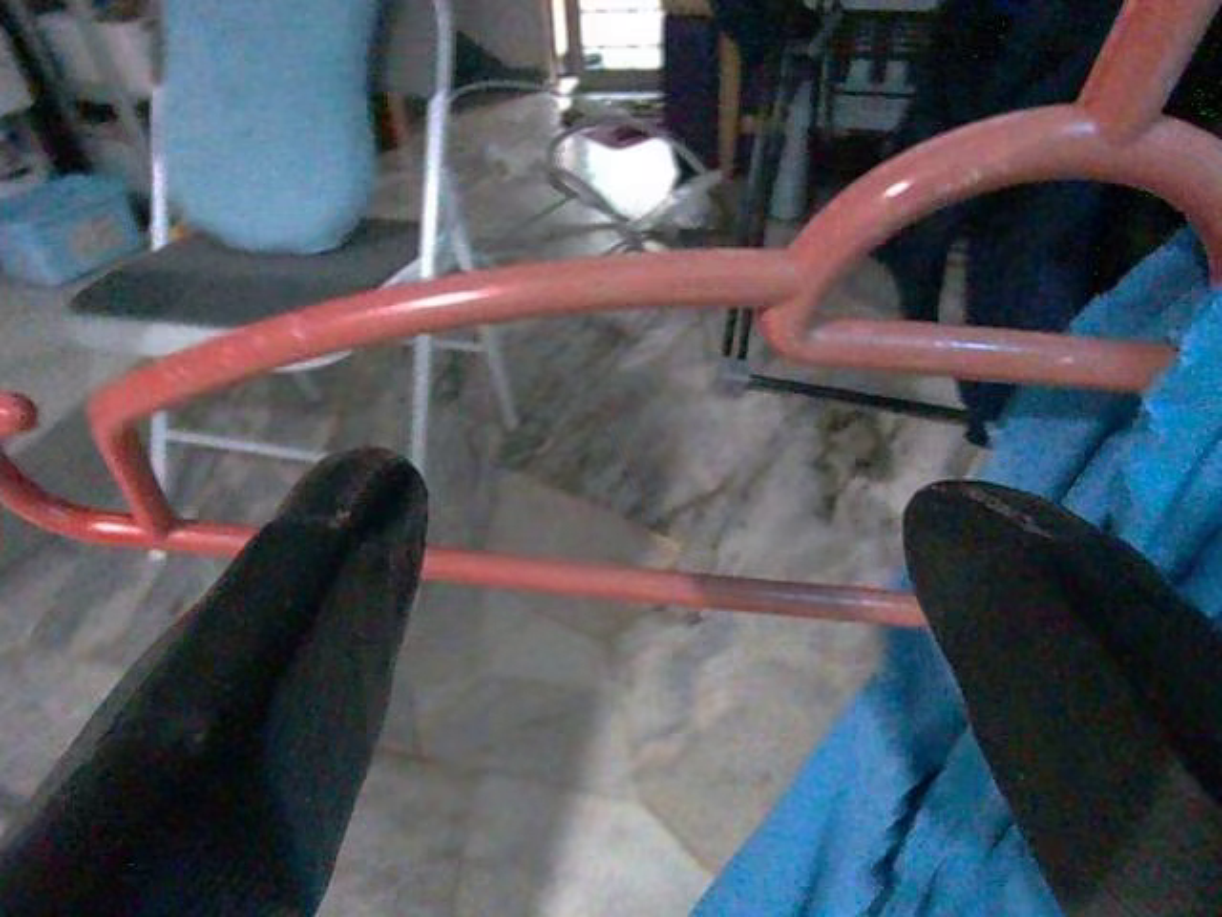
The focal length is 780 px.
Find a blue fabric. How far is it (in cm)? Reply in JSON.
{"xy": [270, 128], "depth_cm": 92.9}
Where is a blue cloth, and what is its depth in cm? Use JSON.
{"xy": [892, 822], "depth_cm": 17.0}
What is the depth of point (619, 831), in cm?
79.4
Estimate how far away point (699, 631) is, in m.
0.975
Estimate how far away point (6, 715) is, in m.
0.912
